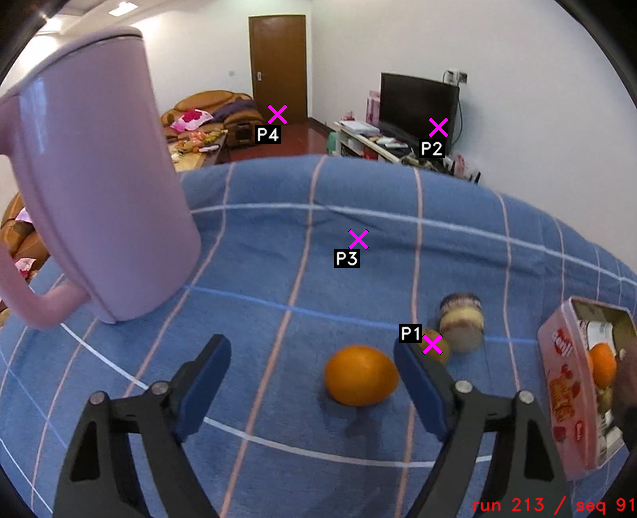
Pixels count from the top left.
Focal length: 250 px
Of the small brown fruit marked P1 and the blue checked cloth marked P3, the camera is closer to the small brown fruit.
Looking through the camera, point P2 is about 111.0 cm away.
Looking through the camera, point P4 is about 339.9 cm away.
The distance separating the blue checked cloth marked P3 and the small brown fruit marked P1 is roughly 9.9 cm.
